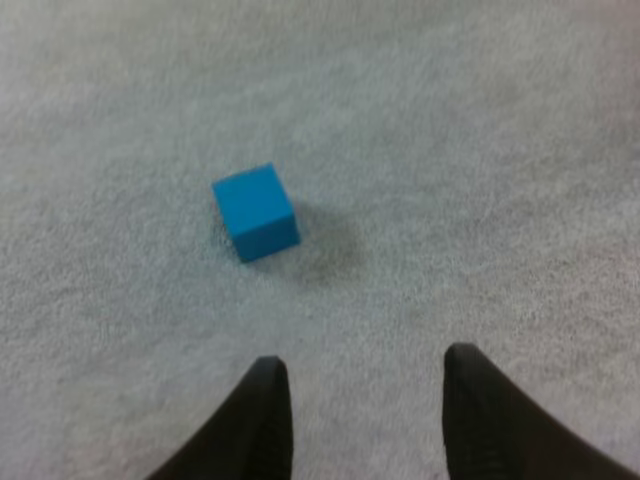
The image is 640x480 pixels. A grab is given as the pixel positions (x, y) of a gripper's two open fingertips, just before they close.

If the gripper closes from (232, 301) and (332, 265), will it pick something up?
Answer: No

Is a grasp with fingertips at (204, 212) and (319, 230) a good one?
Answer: Yes

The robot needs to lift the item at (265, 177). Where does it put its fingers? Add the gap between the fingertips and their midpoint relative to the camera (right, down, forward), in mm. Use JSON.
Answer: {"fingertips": [[212, 241], [307, 206]], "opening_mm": 60, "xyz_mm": [-43, -16, 362]}

